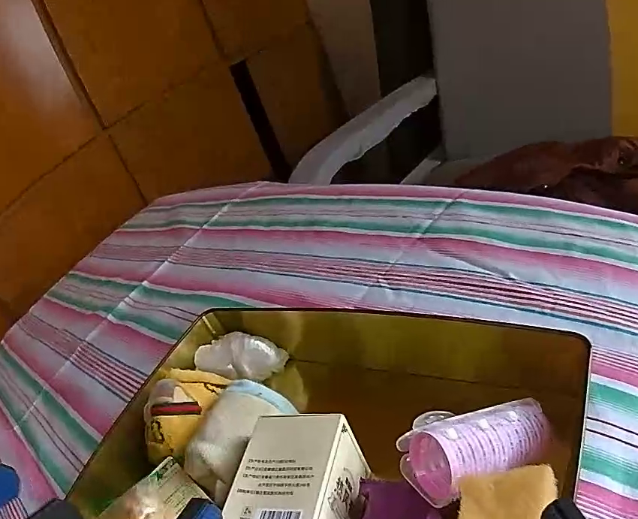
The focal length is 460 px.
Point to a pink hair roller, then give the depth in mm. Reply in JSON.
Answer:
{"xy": [475, 447], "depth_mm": 170}

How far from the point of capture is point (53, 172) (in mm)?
825

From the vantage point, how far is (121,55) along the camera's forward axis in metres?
0.903

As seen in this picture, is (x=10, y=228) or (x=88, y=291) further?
(x=10, y=228)

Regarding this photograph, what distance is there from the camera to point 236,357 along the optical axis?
311 mm

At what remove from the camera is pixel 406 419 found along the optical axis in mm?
256

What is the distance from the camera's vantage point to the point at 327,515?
176mm

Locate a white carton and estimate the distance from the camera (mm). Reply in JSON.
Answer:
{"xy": [290, 514], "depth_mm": 174}

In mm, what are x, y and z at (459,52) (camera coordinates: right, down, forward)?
(272, -452, 875)

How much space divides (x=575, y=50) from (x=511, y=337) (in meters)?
0.754

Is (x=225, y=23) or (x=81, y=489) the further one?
(x=225, y=23)

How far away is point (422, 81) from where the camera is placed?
0.942 metres

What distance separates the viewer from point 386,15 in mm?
1014

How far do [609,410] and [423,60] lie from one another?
0.996 metres

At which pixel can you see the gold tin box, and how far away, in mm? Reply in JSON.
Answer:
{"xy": [209, 330], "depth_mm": 346}

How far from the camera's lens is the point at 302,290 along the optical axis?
1.349 ft

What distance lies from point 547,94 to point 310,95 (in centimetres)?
74.9

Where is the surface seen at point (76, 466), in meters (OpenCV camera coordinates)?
(-0.220, 0.164, 0.337)

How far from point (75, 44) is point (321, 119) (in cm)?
78.2

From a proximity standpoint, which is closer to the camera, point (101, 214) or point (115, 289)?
point (115, 289)
